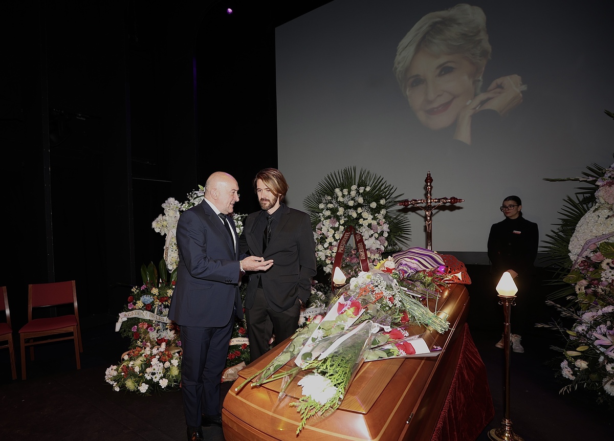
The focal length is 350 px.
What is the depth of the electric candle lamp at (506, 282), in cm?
190.8
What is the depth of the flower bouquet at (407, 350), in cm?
128.5
